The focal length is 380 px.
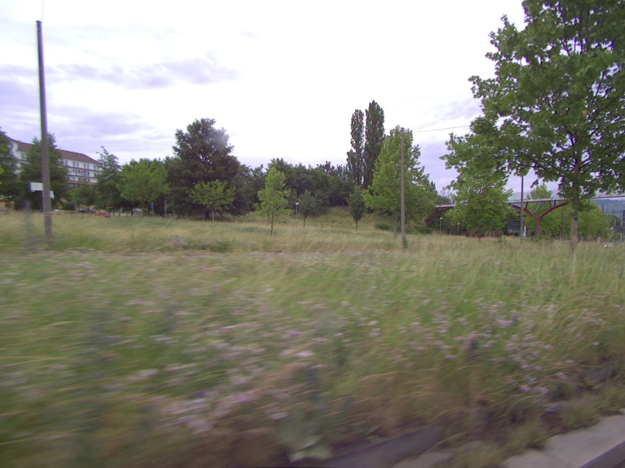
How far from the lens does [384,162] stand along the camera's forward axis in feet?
126

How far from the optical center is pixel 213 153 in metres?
55.1

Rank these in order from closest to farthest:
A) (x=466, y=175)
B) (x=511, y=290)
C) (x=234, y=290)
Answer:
(x=234, y=290) < (x=511, y=290) < (x=466, y=175)

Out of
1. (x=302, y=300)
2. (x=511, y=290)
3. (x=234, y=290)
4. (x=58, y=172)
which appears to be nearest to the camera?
(x=234, y=290)

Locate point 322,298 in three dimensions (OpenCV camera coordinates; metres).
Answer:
(0.09, 0.64, 3.95)

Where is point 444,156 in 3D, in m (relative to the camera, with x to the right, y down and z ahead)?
(4.76, -2.69, 14.17)

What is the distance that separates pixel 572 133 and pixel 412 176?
29.4 m

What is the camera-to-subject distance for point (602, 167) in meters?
12.7

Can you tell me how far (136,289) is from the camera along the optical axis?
3.28 meters

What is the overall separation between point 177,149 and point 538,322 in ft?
186

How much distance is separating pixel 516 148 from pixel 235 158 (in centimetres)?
4868

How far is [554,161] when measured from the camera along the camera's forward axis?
13.6 metres

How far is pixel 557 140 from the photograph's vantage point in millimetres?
10615

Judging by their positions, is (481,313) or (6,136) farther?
(6,136)

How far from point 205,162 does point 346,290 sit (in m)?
53.0

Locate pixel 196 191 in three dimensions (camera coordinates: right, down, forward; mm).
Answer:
(-14747, -5204, 48062)

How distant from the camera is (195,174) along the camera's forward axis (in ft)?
174

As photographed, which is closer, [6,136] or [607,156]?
[607,156]

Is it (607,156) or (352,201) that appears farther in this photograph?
(352,201)

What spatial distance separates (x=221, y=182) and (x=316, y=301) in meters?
47.2

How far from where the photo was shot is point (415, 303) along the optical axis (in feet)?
13.3

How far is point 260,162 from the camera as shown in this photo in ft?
259

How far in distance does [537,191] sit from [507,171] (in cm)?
6910
